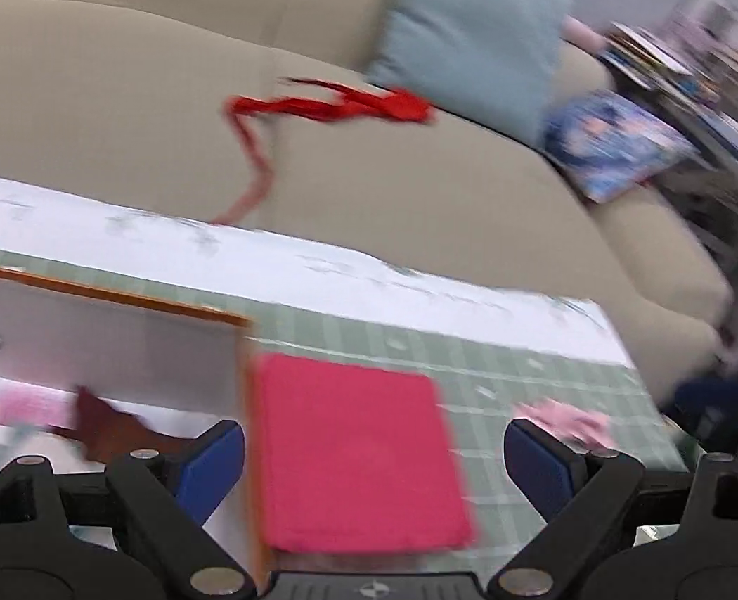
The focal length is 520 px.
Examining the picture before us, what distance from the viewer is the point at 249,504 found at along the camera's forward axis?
0.237 m

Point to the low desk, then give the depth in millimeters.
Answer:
[441,341], 560 millimeters

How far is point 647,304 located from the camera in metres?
0.919

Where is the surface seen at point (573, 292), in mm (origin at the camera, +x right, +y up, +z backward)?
(328, 13, -798)

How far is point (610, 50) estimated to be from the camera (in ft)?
4.435

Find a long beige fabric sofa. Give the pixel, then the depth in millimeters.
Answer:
(89,67), 653 millimeters

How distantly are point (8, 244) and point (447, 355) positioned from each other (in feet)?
1.480

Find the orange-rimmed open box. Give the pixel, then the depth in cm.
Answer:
[76, 292], 27.1 cm

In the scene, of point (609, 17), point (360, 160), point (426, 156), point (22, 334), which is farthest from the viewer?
point (609, 17)

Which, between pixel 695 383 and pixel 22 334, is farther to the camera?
pixel 695 383

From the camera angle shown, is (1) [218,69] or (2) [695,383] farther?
(2) [695,383]

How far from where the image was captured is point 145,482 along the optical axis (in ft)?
0.291

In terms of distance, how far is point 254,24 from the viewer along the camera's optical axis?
1001mm

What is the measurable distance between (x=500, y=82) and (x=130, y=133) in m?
0.800

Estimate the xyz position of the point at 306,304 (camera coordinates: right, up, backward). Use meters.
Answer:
(-0.061, -0.004, -0.512)

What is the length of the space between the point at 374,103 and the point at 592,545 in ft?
2.846

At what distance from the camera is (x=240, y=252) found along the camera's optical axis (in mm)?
523

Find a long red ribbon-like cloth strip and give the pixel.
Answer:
(329,109)

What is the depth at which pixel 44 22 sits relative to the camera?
2.301 feet

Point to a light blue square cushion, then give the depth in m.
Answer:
(469,23), 1.001 m

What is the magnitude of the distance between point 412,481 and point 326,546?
2.63 inches

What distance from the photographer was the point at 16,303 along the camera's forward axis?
0.873 ft
